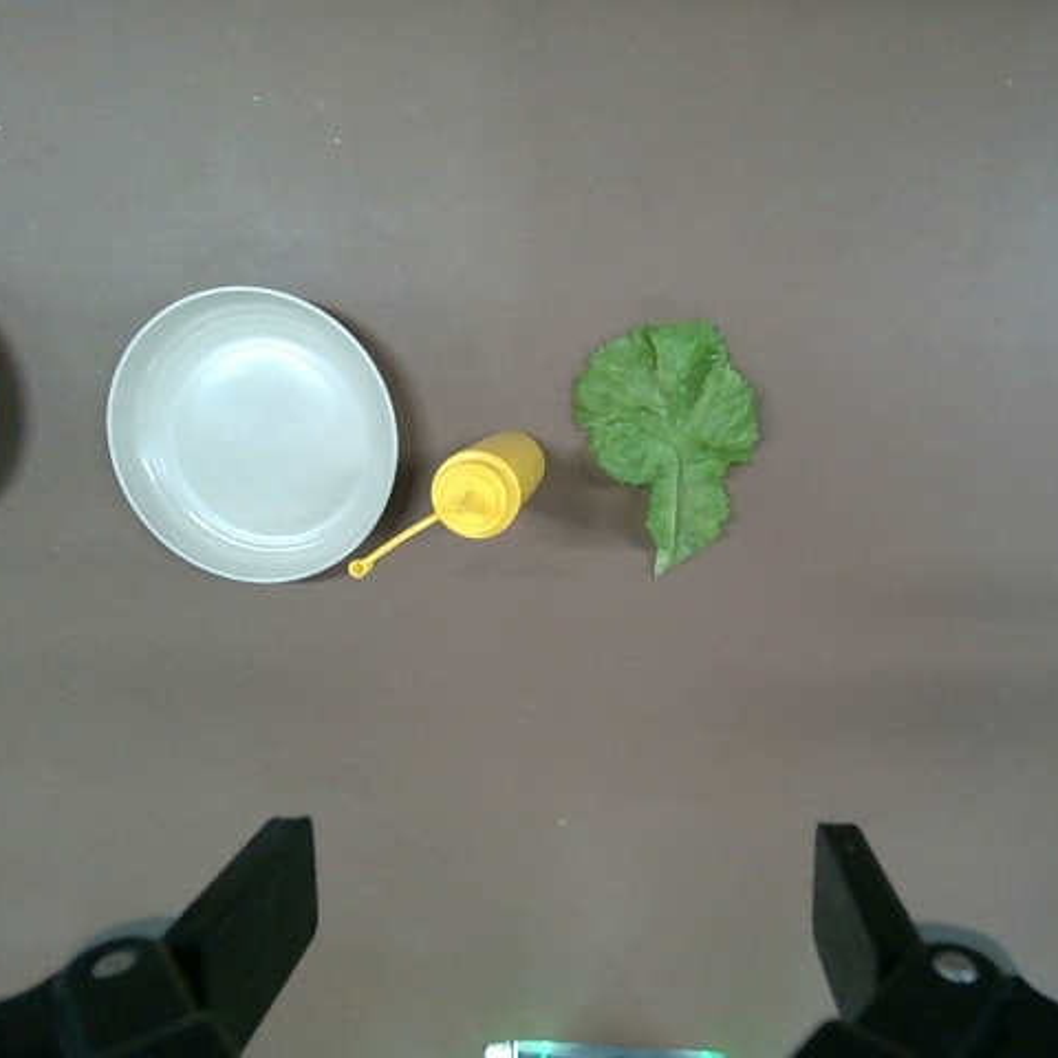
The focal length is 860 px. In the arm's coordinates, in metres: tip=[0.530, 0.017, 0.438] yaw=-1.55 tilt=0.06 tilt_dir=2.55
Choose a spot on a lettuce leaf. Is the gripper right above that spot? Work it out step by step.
Lettuce leaf: pixel (664, 408)
Spot straight below the gripper: (630, 514)
Gap right in the picture: about 0.025 m
Gap up in the picture: about 0.073 m
Picture right, in the arm's axes = (cos(yaw), sin(yaw)) = (cos(-1.55), sin(-1.55)) = (0.021, -1.000)
Picture up, in the arm's axes = (-sin(yaw), cos(yaw)) = (1.000, 0.021)
Move = gap right * picture right + gap up * picture up = 0.025 * (0.021, -1.000) + 0.073 * (1.000, 0.021) = (0.074, -0.023) m
Goal = tip + move = (0.530, 0.017) + (0.074, -0.023) = (0.604, -0.006) m
Distance to move = sqrt(0.074^2 + (-0.023)^2) = 0.077 m
Lined up (within 0.02 m)? 0.077 >= 0.02, so no
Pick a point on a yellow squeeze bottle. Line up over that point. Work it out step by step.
Yellow squeeze bottle: pixel (483, 483)
Spot straight below the gripper: (630, 514)
Gap right in the picture: about -0.070 m
Gap up in the picture: about 0.038 m
Picture right, in the arm's axes = (cos(yaw), sin(yaw)) = (cos(-1.55), sin(-1.55)) = (0.021, -1.000)
Picture up, in the arm's axes = (-sin(yaw), cos(yaw)) = (1.000, 0.021)
Move = gap right * picture right + gap up * picture up = -0.070 * (0.021, -1.000) + 0.038 * (1.000, 0.021) = (0.037, 0.071) m
Goal = tip + move = (0.530, 0.017) + (0.037, 0.071) = (0.567, 0.088) m
Distance to move = sqrt(0.037^2 + 0.071^2) = 0.080 m
Lined up before the move (within 0.02 m)? 0.080 >= 0.02, so no
